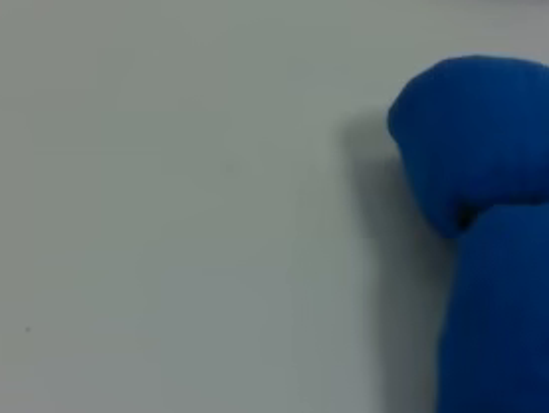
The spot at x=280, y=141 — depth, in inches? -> 19.4
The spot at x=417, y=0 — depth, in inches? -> 21.7
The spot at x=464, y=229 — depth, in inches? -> 16.3
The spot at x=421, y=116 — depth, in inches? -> 17.2
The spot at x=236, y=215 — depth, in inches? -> 18.4
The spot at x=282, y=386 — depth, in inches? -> 16.4
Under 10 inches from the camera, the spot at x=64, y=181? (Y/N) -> N
